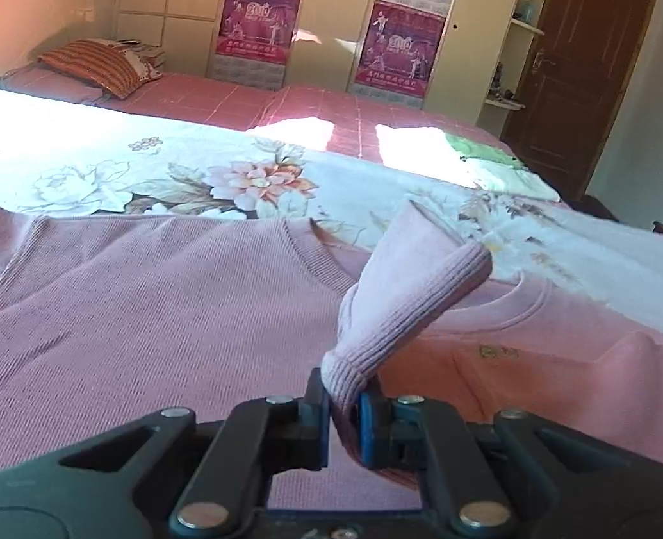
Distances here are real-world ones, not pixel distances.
Work out how far the spot at <25, 381> is from the spot at <444, 484>.

0.19 m

Depth reading at the spot at <570, 107>?

2.78 m

From where this photo was taken, how far away is the spot at <444, 484>?

0.07 m

Checking: how far is the spot at <325, 116> from my camera right now?

1.49 m

How far is the spot at <487, 136> located from the spot at <469, 29>?

0.77 m

